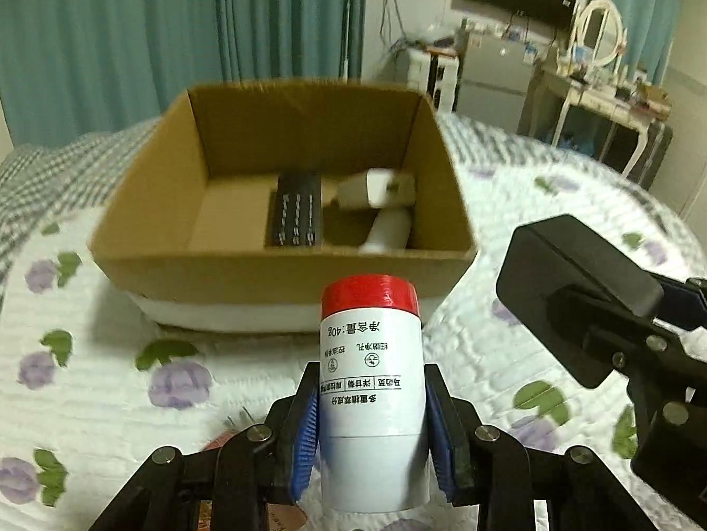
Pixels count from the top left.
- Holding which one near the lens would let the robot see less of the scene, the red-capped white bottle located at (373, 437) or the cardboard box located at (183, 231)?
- the cardboard box
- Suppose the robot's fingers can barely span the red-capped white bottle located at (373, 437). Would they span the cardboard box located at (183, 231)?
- no
